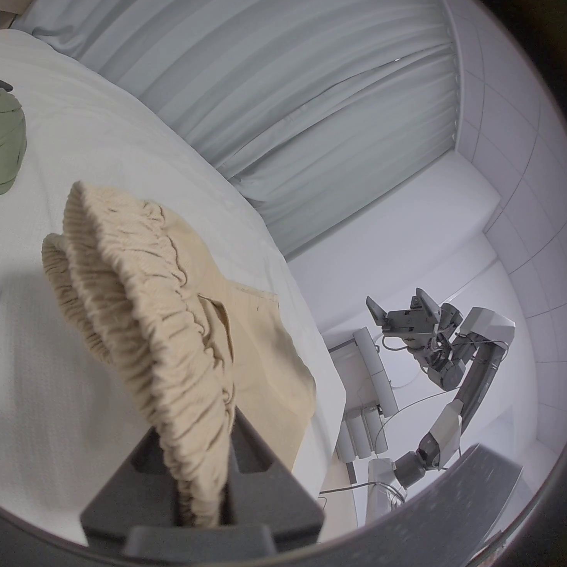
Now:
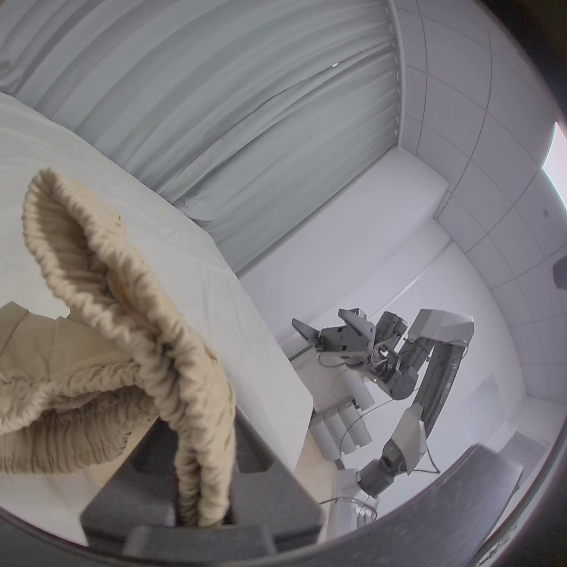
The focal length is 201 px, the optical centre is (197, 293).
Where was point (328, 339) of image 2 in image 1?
[395, 321]
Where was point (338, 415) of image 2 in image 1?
[360, 418]
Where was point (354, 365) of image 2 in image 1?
[414, 349]
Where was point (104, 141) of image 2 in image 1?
[168, 110]
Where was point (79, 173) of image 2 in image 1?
[152, 135]
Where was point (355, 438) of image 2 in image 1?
[371, 444]
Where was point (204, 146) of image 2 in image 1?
[266, 124]
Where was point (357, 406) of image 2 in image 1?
[380, 411]
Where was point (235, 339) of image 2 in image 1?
[293, 316]
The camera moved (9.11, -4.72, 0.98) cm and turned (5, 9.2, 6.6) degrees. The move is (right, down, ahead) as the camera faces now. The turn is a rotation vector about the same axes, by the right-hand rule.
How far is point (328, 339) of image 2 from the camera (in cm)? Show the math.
Match in image 1: (395, 321)
Lens distortion: too large to triangulate
Depth by eye ≈ 32.0 cm
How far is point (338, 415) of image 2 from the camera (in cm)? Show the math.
Match in image 1: (360, 418)
Lens distortion: too large to triangulate
Depth by eye ≈ 172.2 cm
